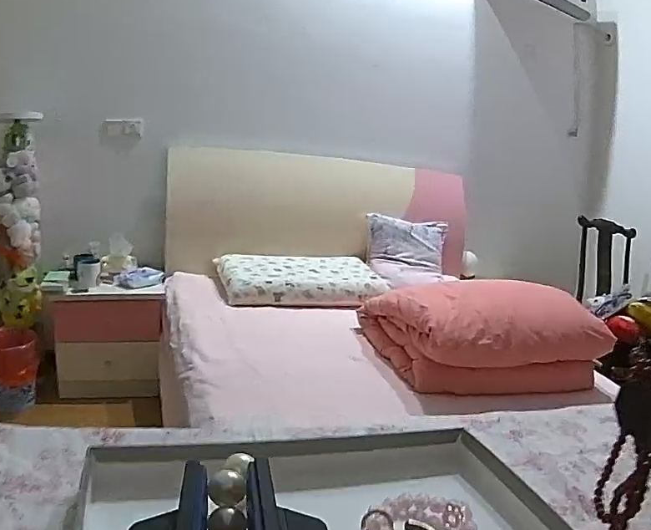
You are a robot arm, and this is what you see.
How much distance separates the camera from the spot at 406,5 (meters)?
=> about 2.4 metres
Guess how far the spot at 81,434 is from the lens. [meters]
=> about 0.4 metres
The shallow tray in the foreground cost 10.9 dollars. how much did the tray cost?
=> 10.9 dollars
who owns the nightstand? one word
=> Unknown
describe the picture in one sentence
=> A bedroom with a pink-sheeted bed and a nightstand, and in the foreground a grey-rimmed tray with beaded jewelry on a floral surface, with the gripper holding large round beads.
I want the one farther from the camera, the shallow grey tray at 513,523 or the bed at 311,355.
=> the bed
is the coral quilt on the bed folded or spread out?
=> folded up
